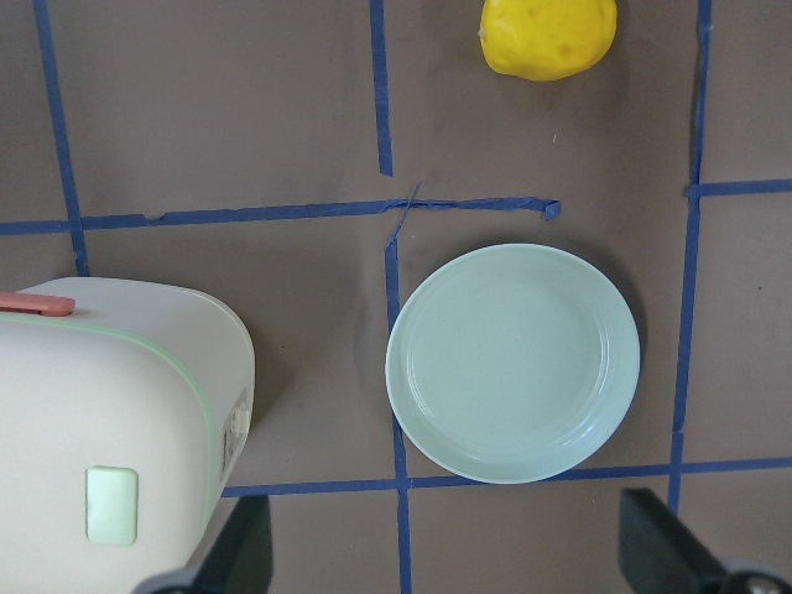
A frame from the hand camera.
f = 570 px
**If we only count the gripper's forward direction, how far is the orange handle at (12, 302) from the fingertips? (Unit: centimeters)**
Approximately 16.1 cm

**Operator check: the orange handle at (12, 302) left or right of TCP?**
Left

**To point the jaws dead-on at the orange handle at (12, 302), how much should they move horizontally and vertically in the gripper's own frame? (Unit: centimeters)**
Left 22.7 cm / up 4.1 cm

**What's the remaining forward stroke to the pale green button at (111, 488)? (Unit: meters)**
Approximately 0.129 m

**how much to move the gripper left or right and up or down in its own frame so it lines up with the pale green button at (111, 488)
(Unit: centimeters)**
Left 16.0 cm / down 5.2 cm

